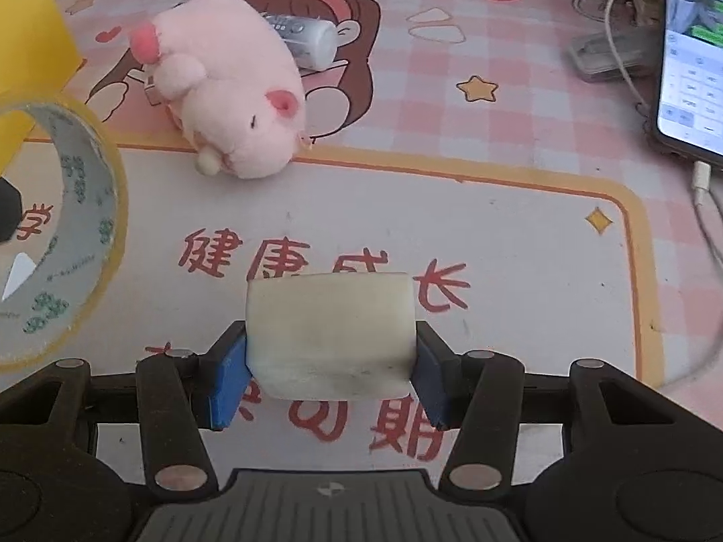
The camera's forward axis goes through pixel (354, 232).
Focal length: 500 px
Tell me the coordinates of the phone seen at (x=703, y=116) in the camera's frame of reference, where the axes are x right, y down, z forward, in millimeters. (216, -57, 225)
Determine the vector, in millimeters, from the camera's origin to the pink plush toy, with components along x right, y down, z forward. (-49, -66, 232)
